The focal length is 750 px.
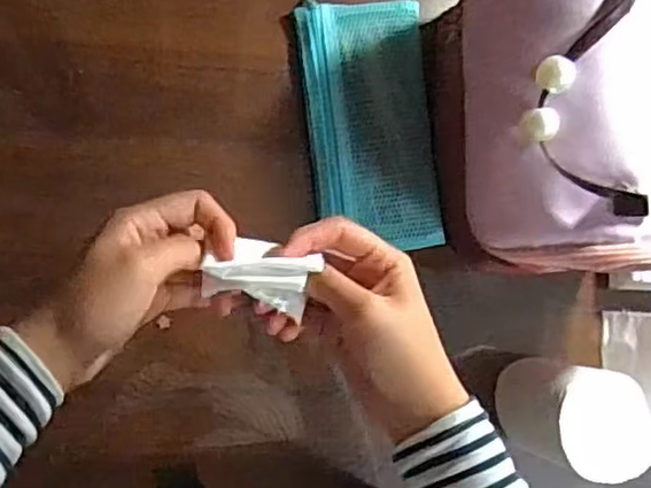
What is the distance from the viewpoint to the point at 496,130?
1.758ft

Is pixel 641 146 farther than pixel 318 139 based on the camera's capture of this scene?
No

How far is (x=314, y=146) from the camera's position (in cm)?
63.6

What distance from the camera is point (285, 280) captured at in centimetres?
39.5

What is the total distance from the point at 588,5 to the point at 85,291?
0.362 meters

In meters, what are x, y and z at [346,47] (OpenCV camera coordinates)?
(0.017, -0.164, 0.635)

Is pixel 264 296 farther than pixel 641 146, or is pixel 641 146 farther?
pixel 641 146

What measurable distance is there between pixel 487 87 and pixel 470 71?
0.023 m

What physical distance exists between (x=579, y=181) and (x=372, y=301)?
0.200 meters

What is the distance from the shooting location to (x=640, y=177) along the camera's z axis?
499 mm

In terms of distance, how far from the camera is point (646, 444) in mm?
565

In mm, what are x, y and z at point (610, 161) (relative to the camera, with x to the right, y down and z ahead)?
(188, -54, 501)

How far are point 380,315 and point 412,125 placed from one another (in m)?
0.298

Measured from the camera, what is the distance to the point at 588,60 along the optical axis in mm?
494

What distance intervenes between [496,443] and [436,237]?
26.9cm

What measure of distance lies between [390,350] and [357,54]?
1.071ft

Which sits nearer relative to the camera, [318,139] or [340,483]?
[318,139]

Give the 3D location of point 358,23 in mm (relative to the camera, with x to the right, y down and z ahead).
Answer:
(28, -186, 640)

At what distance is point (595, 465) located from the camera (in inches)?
21.66

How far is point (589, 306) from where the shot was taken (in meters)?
0.694

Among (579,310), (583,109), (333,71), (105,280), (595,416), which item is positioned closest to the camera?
(105,280)

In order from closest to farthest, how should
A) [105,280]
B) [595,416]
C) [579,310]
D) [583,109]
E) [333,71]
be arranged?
[105,280] < [583,109] < [595,416] < [333,71] < [579,310]

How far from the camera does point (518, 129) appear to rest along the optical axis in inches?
20.43
